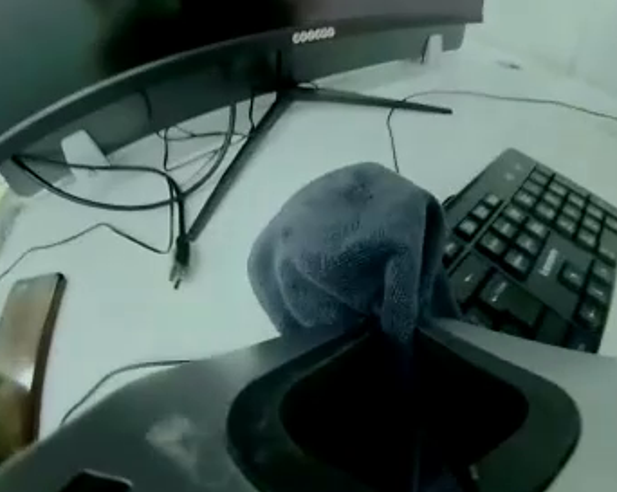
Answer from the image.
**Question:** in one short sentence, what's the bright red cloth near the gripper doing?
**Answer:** the cloth isn't red, it's a greyish blue and sits bunched up at the gripper.

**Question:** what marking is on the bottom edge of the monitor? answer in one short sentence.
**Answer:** there's a row of small, pale round shapes along the bottom edge.

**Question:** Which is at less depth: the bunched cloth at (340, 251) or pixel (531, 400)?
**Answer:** pixel (531, 400)

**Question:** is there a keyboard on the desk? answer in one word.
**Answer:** yes

